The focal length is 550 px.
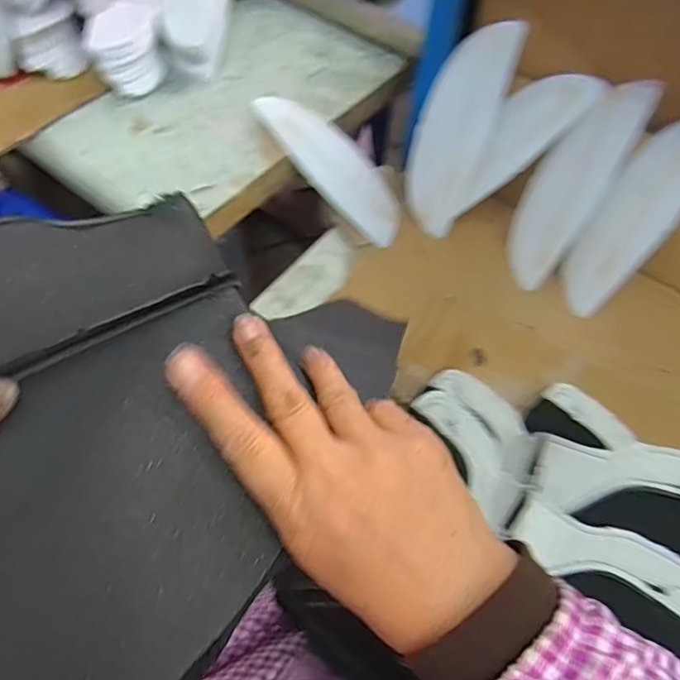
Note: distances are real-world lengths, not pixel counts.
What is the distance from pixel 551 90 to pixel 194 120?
39.4 cm

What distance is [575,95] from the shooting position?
0.554 m

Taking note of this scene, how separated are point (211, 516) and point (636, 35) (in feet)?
1.807

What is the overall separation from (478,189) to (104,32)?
462mm

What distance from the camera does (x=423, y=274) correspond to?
58.7 centimetres

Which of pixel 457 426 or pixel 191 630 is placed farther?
pixel 457 426

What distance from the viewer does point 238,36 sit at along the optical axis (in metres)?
0.719

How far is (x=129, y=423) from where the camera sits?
220mm

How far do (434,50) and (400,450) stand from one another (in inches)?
18.90

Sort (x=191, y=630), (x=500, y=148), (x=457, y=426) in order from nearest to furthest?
(x=191, y=630)
(x=457, y=426)
(x=500, y=148)

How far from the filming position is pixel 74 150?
606 mm

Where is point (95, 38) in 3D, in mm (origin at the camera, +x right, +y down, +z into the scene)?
(-278, -343, 620)

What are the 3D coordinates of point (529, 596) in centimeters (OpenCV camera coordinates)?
(7.4, 10.0, 21.2)

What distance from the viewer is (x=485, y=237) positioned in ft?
2.009

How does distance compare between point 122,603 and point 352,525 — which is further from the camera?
point 352,525

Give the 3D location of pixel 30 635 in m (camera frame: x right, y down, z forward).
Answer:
(-0.105, 0.100, 0.185)

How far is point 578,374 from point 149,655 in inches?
18.21

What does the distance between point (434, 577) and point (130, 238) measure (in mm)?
203

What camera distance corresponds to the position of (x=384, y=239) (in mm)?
613

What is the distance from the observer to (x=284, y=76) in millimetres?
692

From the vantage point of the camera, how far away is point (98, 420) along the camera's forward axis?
21.9 centimetres

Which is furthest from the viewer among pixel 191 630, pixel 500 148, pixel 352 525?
pixel 500 148

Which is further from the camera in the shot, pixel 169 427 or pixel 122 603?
pixel 169 427
